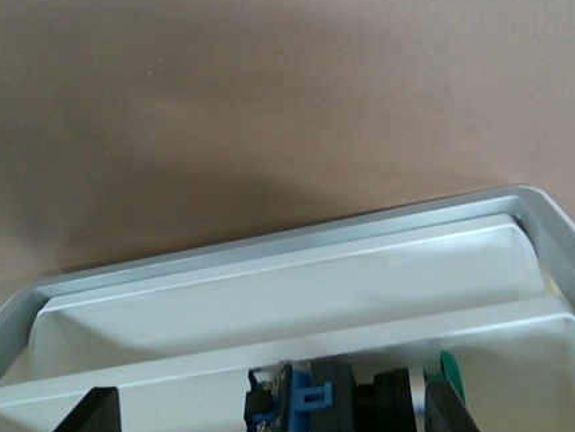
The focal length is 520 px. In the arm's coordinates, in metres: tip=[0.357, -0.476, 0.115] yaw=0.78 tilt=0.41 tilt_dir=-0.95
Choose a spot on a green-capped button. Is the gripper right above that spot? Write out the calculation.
Green-capped button: at (338, 419)
Going straight down, the gripper lands at: (276, 395)
Offset right in the picture ≈ 0.020 m
Offset up in the picture ≈ -0.011 m
Picture right, in the arm's axes = (cos(yaw), sin(yaw)) = (cos(0.78), sin(0.78)) = (0.711, 0.703)
Picture up, in the arm's axes = (-sin(yaw), cos(yaw)) = (-0.703, 0.711)
Move = offset right × picture right + offset up × picture up = 0.020 × (0.711, 0.703) + (-0.011) × (-0.703, 0.711) = (0.022, 0.006) m
Target = tip + move = (0.357, -0.476) + (0.022, 0.006) = (0.379, -0.470) m
Length of the move = √(0.022² + 0.006²) = 0.023 m
Lined up (within 0.02 m)? 0.023 ≥ 0.02, so no
